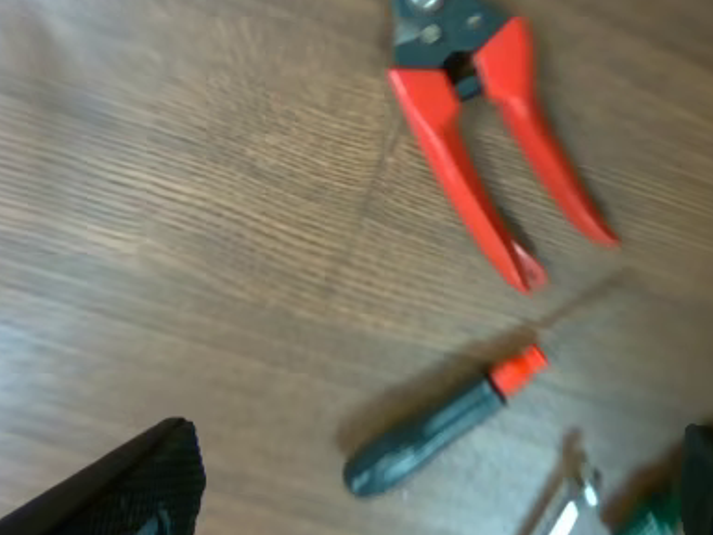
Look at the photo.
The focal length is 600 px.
**Question:** The pliers at column 463, row 43 sideways from the fingers: how far?
**Answer:** right: 0.3 in

**Question:** Compute the distance along the gripper's forward axis from the finger tips to the pliers at column 463, row 43.
[a] 10.7 in [b] 5.7 in
**Answer:** b

**Question:** To aim straight at the pliers at column 463, row 43, how far up or down in the tool frame should the gripper travel?
[a] up: 1.7 in [b] down: 1.7 in
**Answer:** a

